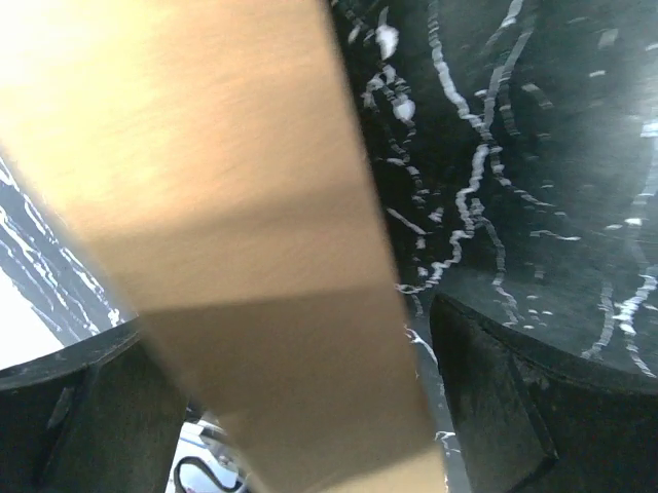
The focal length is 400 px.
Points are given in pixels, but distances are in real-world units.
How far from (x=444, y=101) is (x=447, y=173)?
25 millimetres

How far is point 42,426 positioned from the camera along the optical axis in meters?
0.062

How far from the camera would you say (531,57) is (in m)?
0.110

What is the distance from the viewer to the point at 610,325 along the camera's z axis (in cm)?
14.9

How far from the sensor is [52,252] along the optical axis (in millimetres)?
326

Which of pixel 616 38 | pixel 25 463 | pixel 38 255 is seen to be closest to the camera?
pixel 25 463

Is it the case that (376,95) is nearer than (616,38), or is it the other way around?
(616,38)

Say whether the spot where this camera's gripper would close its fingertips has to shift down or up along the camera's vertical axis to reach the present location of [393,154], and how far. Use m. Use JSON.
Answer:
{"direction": "up", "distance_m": 0.053}

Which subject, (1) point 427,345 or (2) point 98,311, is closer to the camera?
(1) point 427,345

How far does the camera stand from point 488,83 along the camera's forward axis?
118 millimetres

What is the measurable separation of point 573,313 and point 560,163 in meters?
0.063

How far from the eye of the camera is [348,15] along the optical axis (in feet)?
0.406

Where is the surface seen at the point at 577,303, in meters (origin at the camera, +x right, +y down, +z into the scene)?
(0.096, 0.020, 0.149)

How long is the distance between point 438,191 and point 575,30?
6.1cm

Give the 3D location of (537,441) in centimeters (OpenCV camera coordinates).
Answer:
(4.1, 3.6, 7.5)

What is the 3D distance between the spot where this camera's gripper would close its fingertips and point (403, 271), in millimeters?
47

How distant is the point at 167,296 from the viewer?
91 millimetres

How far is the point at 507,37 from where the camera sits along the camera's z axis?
0.109m

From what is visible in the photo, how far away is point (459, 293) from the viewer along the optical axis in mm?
170

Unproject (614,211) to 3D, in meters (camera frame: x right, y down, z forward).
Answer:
(0.091, -0.012, 0.124)

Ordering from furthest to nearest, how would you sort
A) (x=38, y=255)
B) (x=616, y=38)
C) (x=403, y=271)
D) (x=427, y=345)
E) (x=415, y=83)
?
(x=38, y=255), (x=427, y=345), (x=403, y=271), (x=415, y=83), (x=616, y=38)

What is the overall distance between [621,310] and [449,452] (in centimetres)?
15.1

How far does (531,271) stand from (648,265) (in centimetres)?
3.5

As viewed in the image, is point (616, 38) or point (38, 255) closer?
point (616, 38)

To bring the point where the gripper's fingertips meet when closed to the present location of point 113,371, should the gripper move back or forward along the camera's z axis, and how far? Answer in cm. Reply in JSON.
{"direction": "back", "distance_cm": 6.7}

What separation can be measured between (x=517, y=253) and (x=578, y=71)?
0.064 meters

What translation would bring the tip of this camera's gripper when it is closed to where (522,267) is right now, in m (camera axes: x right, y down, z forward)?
(0.077, -0.012, 0.001)
